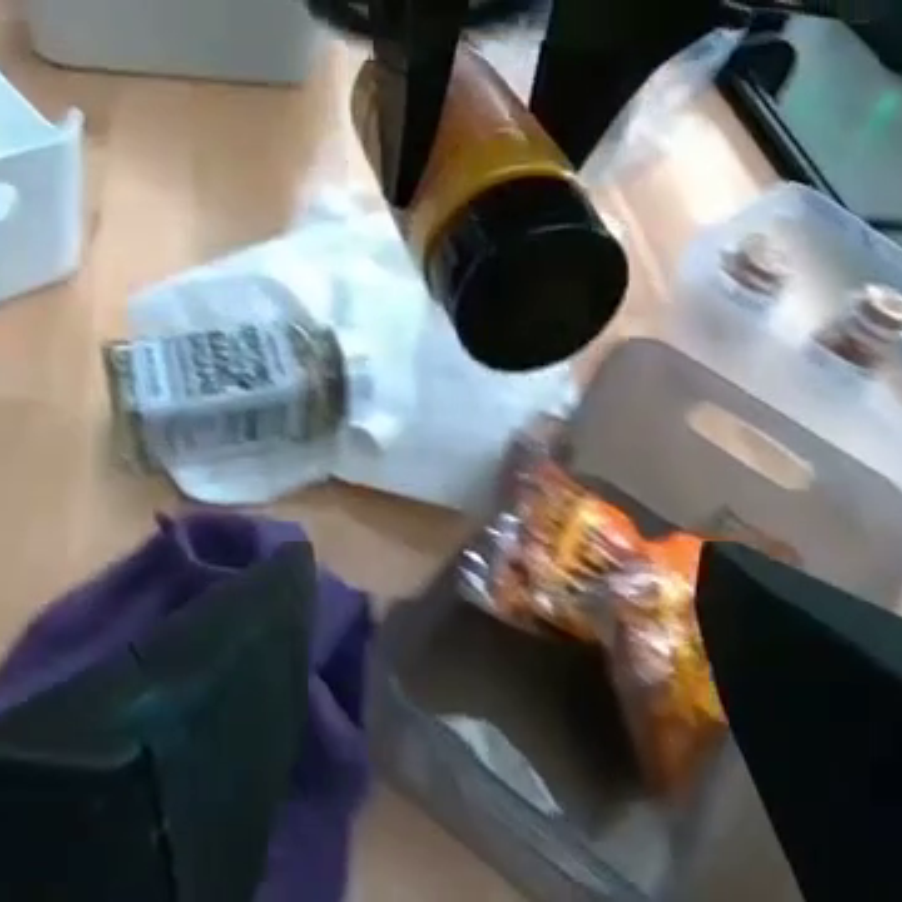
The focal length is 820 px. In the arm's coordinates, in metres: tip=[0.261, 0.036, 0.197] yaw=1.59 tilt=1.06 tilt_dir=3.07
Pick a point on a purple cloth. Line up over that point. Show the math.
Purple cloth: pixel (146, 575)
Where the gripper would land: (349, 899)
Gap right in the image ≈ -0.076 m
Gap up in the image ≈ 0.077 m
Image right, in the arm's axes = (cos(yaw), sin(yaw)) = (cos(1.59), sin(1.59)) = (-0.019, 1.000)
Image up, in the arm's axes = (-sin(yaw), cos(yaw)) = (-1.000, -0.019)
Move = gap right × image right + gap up × image up = -0.076 × (-0.019, 1.000) + 0.077 × (-1.000, -0.019) = (-0.076, -0.077) m
New position = tip + move = (0.261, 0.036) + (-0.076, -0.077) = (0.185, -0.041) m
Distance to move = √((-0.076)² + (-0.077)²) = 0.108 m
Lined up before the move (within 0.02 m)? 0.108 ≥ 0.02, so no
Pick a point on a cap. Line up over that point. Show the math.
Cap: pixel (524, 264)
Where the gripper would land: (349, 899)
Gap right in the image ≈ 0.017 m
Gap up in the image ≈ 0.104 m
Image right, in the arm's axes = (cos(yaw), sin(yaw)) = (cos(1.59), sin(1.59)) = (-0.019, 1.000)
Image up, in the arm's axes = (-sin(yaw), cos(yaw)) = (-1.000, -0.019)
Move = gap right × image right + gap up × image up = 0.017 × (-0.019, 1.000) + 0.104 × (-1.000, -0.019) = (-0.104, 0.015) m
New position = tip + move = (0.261, 0.036) + (-0.104, 0.015) = (0.157, 0.051) m
Distance to move = √((-0.104)² + 0.015²) = 0.105 m
Lined up before the move (within 0.02 m)? 0.105 ≥ 0.02, so no
